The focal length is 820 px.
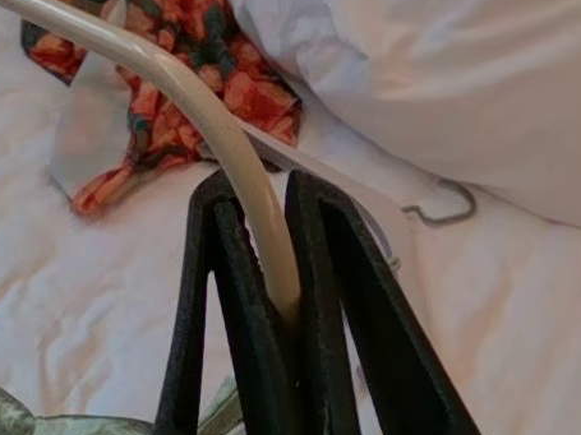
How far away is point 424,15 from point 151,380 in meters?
0.444

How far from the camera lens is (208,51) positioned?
3.101ft

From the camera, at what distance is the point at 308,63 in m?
0.890

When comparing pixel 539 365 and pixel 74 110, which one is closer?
pixel 539 365

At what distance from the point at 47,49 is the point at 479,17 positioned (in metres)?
0.493

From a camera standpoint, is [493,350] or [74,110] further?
[74,110]

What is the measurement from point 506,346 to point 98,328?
373 millimetres

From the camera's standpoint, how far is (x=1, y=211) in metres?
0.791

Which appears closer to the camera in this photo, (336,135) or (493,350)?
(493,350)

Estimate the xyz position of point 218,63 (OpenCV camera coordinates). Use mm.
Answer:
(-85, -176, 938)

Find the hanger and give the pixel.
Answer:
(181,97)

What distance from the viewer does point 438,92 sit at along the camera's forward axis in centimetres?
83.3

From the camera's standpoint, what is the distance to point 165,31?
0.962m

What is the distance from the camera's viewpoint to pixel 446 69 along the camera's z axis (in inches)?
32.74

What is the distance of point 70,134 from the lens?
86.3 centimetres

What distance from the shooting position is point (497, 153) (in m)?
0.863

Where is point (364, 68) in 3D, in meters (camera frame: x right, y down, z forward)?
(0.071, -0.149, 0.836)

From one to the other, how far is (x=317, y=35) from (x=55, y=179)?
31.2cm
